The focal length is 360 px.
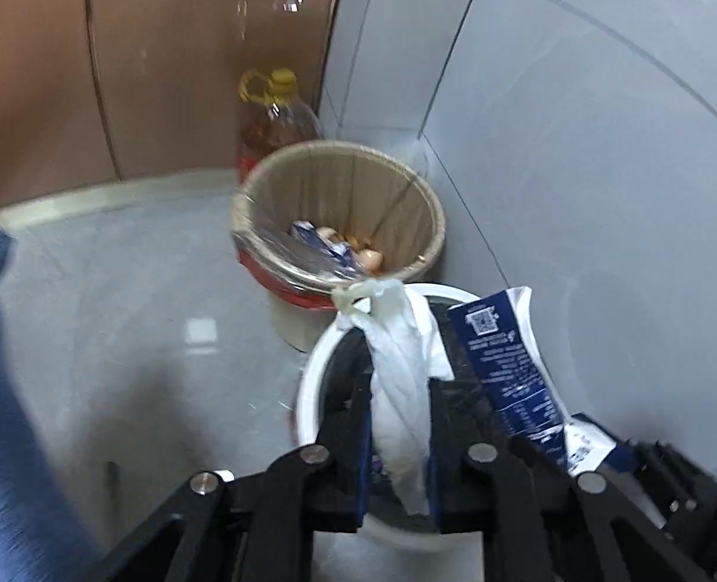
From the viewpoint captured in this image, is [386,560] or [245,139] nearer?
[386,560]

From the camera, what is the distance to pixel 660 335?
210 mm

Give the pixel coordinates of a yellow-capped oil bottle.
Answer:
(278, 124)

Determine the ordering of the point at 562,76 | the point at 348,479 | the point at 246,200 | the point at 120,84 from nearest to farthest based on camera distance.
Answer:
the point at 348,479, the point at 562,76, the point at 246,200, the point at 120,84

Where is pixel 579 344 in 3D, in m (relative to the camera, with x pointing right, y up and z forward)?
(0.214, -0.053, 0.302)

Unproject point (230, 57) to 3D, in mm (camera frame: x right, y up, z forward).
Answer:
(-244, 416, 523)

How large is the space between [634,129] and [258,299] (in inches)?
25.30

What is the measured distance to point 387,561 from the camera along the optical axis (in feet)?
1.45

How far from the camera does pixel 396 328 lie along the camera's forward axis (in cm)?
12.1

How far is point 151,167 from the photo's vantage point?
2.207 ft

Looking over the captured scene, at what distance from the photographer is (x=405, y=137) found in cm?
56.8

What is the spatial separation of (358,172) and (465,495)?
55.0 centimetres

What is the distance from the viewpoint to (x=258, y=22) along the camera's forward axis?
47.7 cm

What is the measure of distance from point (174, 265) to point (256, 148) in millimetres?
295

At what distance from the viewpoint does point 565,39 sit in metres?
0.24

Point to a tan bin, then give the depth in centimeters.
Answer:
(337, 200), 61.2 centimeters

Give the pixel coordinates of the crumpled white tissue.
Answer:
(402, 364)

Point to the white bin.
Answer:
(314, 382)

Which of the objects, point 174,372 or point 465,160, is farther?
point 174,372

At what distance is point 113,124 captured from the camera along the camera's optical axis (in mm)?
547

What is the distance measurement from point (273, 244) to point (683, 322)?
41.5cm
